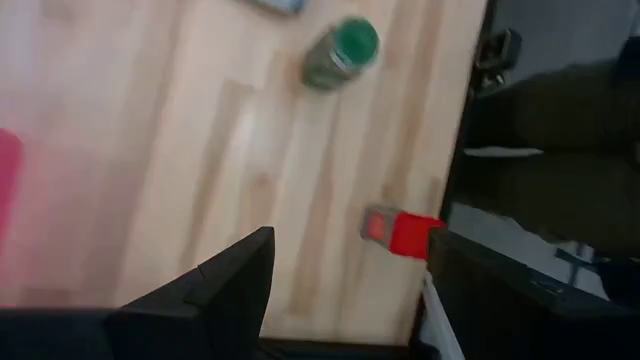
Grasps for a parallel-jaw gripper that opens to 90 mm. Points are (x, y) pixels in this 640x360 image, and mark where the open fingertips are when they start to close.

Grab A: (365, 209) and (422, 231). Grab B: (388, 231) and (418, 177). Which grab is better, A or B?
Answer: A

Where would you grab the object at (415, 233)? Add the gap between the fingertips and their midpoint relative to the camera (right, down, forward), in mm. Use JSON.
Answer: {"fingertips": [[381, 258], [410, 202]], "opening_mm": 74, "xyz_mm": [85, 54, 376]}

